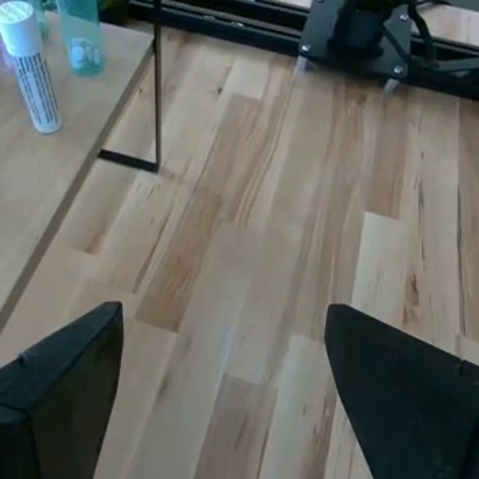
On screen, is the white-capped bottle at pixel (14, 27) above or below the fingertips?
The white-capped bottle at pixel (14, 27) appears above the fingertips in the picture.
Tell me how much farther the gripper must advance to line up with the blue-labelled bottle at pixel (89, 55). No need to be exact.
Still 21 centimetres.
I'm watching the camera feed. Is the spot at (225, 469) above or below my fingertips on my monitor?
The spot at (225, 469) appears below the fingertips in the picture.
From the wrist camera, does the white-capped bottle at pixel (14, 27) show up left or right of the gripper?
I'm going with left.
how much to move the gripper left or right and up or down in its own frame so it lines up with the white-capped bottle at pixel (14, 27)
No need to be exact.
Shift 10 centimetres left and 8 centimetres up.
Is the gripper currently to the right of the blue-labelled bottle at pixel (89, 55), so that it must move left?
yes
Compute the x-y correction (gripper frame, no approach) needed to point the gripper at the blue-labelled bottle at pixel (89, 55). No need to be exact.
Go 8 centimetres left and 8 centimetres up.
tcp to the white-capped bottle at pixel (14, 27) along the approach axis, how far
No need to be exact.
Around 13 centimetres forward.
